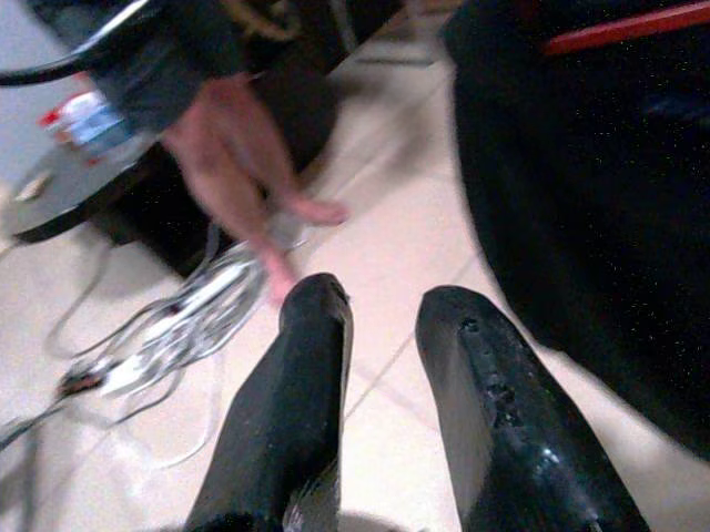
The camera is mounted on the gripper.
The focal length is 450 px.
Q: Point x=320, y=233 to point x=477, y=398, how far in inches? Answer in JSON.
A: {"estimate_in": 45.0}
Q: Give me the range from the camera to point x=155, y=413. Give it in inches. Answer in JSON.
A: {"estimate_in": 42.1}
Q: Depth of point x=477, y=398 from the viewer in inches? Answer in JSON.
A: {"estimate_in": 2.6}
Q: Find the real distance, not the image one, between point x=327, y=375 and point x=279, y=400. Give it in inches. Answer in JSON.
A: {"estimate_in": 0.3}
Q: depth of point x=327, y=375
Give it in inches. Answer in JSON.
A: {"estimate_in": 2.6}
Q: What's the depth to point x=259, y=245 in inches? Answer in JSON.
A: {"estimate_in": 43.0}
